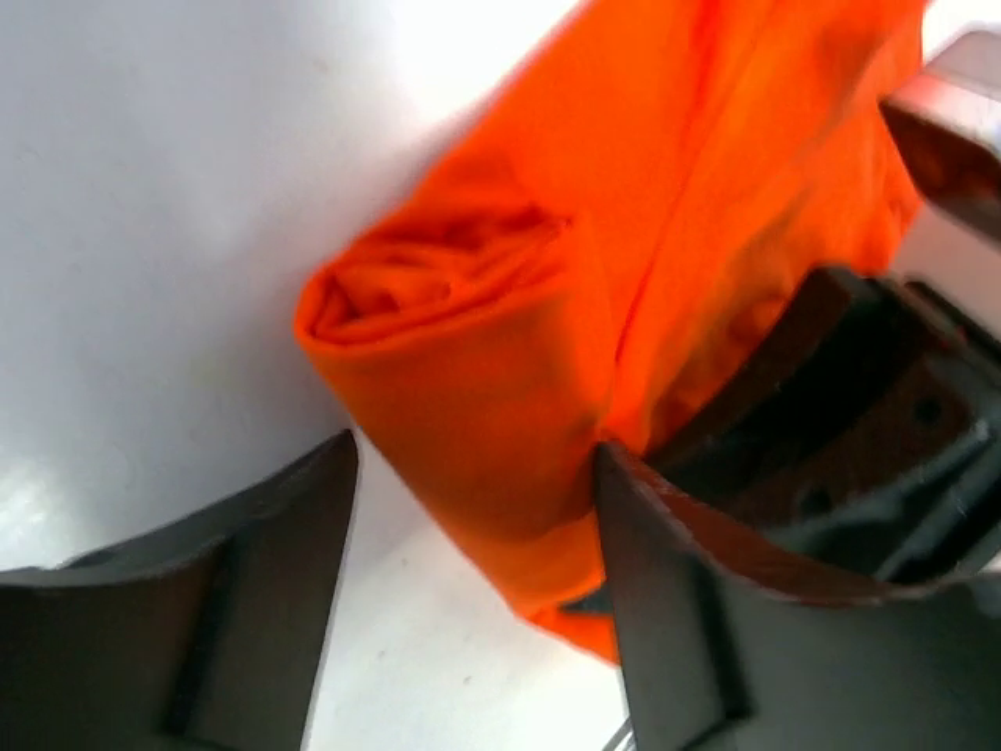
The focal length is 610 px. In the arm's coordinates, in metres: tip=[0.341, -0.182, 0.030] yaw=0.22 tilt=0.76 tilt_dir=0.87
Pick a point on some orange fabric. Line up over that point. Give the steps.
Orange fabric: at (710, 183)
Going straight down, the gripper lands at: (473, 452)
Error right in the image ≈ 0.087 m
Error up in the image ≈ 0.056 m
Image right, in the arm's axes = (cos(yaw), sin(yaw)) = (cos(0.22), sin(0.22)) = (0.976, 0.218)
Image up, in the arm's axes = (-sin(yaw), cos(yaw)) = (-0.218, 0.976)
Move = error right × image right + error up × image up = 0.087 × (0.976, 0.218) + 0.056 × (-0.218, 0.976) = (0.073, 0.074) m
Goal = tip + move = (0.341, -0.182) + (0.073, 0.074) = (0.414, -0.108) m
Distance to move = √(0.073² + 0.074²) = 0.104 m
Already lined up (within 0.02 m)? 0.104 ≥ 0.02, so no
